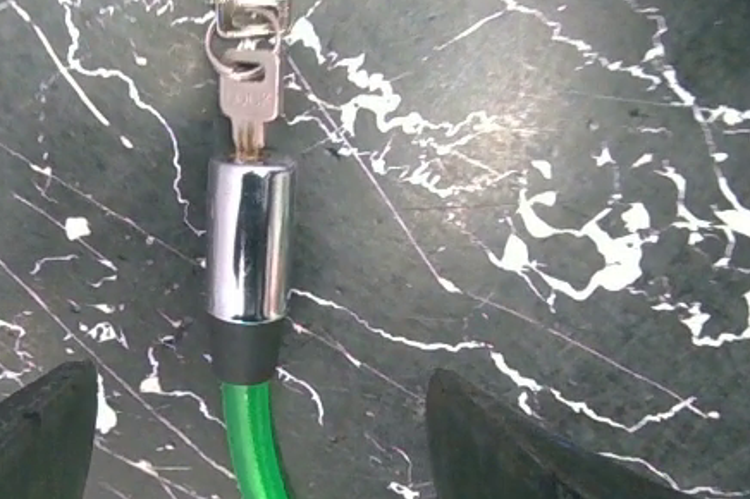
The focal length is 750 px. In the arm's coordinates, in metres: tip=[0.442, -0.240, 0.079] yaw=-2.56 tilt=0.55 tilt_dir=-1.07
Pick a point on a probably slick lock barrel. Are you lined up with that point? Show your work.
Probably slick lock barrel: at (248, 209)
Spot straight below the gripper: (250, 311)
Gap right in the picture ≈ 0.000 m
Gap up in the picture ≈ 0.027 m
Picture right, in the arm's axes = (cos(yaw), sin(yaw)) = (cos(-2.56), sin(-2.56)) = (-0.836, -0.549)
Picture up, in the arm's axes = (-sin(yaw), cos(yaw)) = (0.549, -0.836)
Move = gap right · picture right + gap up · picture up = 0.000 · (-0.836, -0.549) + 0.027 · (0.549, -0.836) = (0.015, -0.023) m
Target = tip + move = (0.442, -0.240) + (0.015, -0.023) = (0.457, -0.263) m
Length of the move = √(0.015² + (-0.023)²) = 0.027 m
Lined up (within 0.02 m)? 0.027 ≥ 0.02, so no
